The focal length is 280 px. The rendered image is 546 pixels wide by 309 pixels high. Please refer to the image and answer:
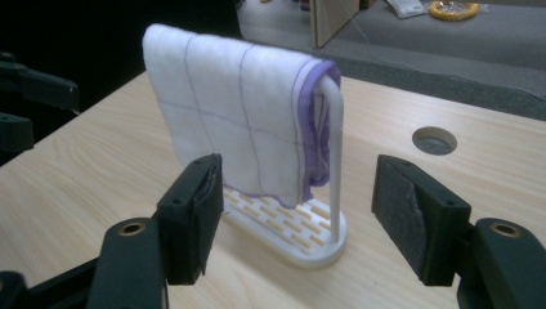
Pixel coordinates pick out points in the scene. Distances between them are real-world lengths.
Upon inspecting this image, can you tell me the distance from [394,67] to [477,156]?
51.97 inches

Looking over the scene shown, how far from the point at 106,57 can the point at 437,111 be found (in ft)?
3.758

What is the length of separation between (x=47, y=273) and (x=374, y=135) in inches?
16.29

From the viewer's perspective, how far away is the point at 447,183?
29.7cm

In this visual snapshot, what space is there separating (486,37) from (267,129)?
1.885m

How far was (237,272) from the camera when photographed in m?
0.272

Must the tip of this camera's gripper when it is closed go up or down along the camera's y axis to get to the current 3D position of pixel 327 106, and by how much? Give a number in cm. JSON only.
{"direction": "up", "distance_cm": 3.6}

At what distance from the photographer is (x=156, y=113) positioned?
0.470 m

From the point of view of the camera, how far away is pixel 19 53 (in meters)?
0.839

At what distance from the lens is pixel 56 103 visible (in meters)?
0.234

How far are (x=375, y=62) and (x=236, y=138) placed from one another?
1.534m

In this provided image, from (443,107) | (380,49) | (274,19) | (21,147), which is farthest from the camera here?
(274,19)

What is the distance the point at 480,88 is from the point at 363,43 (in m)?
0.687

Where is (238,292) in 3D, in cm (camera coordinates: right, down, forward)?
(-3.1, 12.8, 25.9)

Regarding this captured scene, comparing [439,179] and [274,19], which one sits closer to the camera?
[439,179]

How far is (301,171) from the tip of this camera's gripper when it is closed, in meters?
0.084

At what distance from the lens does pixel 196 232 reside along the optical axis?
0.070 meters

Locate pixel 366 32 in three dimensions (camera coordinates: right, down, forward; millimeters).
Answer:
(597, -775, 1755)

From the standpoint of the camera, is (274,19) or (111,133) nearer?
(111,133)

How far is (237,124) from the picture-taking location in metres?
0.200

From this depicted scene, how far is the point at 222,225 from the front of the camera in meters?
0.309

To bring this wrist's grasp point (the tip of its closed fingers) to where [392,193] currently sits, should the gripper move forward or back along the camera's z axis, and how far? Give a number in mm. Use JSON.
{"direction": "back", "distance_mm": 24}

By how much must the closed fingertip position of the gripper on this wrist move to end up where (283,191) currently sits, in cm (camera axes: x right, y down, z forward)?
(0.1, 2.0, 10.8)

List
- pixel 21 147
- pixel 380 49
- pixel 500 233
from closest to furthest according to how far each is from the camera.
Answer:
pixel 500 233, pixel 21 147, pixel 380 49

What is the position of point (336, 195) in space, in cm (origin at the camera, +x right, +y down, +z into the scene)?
(4.6, 2.8, 19.9)

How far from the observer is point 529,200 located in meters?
0.271

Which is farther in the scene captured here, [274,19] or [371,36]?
[274,19]
